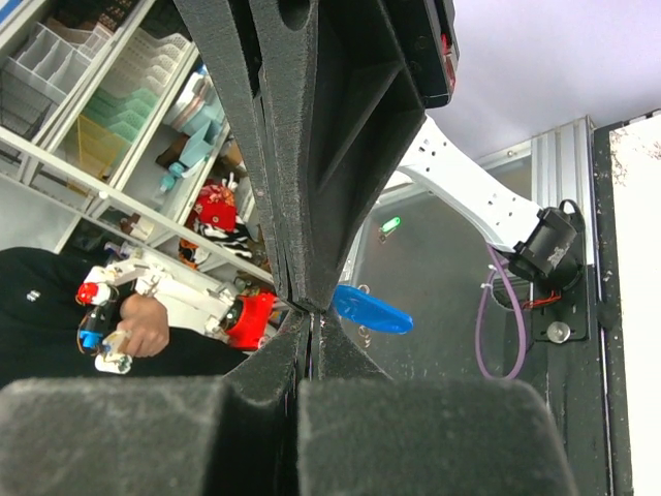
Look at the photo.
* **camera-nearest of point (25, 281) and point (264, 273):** point (25, 281)
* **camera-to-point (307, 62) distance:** 9.8 centimeters
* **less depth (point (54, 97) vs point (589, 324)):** point (589, 324)
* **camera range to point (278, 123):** 10.6 centimeters
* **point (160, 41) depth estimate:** 223.6 centimeters
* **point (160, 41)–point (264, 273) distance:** 141.5 centimeters
